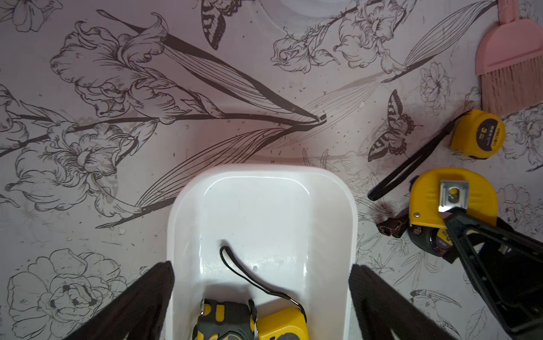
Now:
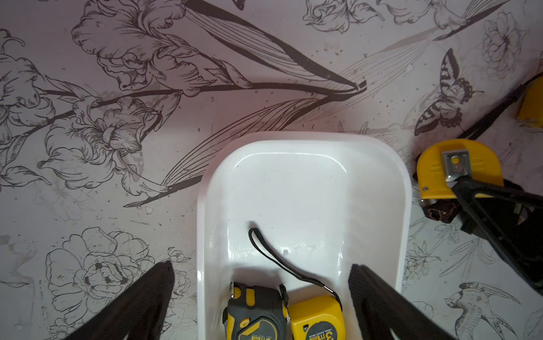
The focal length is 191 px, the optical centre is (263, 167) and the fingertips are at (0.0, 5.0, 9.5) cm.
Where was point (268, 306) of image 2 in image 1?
[236, 321]
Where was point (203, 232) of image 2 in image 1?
[173, 252]
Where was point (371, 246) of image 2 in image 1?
[330, 261]
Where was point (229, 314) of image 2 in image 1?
[199, 331]
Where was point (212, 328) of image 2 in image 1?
out of view
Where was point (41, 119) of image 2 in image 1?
[13, 143]
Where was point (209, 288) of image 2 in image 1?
[179, 306]
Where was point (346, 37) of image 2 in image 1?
[308, 76]
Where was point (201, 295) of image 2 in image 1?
[170, 313]
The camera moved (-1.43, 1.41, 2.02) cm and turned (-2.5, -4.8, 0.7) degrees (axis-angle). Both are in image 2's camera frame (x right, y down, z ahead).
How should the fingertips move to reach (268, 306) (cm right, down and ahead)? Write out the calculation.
Match in image 1: (236, 321)
Lens distortion: small
Corrected for the turn = (236, 321) rotated by (2.5, 4.8, -0.7) degrees = (255, 307)
Parallax in x = 255 - 268 = -13 px
Pixels from centre = 255 - 263 = -8 px
Depth = (focal length * move right - pixels from centre * move ahead) / parallax = (191 * (-1.43) - (-8) * 2.02) / (-13) = (-273.13 - (-16.16)) / (-13) = -256.97 / (-13) = 19.8 cm
Right of the camera ≈ 0.5 cm
Down from the camera ≈ 13.6 cm
Offset = (right, down, depth) - fingertips = (0.5, 13.6, 19.8) - (0.0, 5.0, 9.5) = (0.5, 8.6, 10.3) cm
Between the fingers? no
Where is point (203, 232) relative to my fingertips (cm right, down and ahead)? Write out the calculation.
Match in image 1: (173, 252)
Lens distortion: small, but non-square pixels can throw off triangulation
Depth by eye ≈ 13.8 cm
Right of the camera ≈ -4.3 cm
Down from the camera ≈ 4.4 cm
Offset = (right, down, depth) - fingertips = (-4.3, 4.4, 13.8) - (0.0, 5.0, 9.5) = (-4.3, -0.6, 4.3) cm
Between the fingers? no
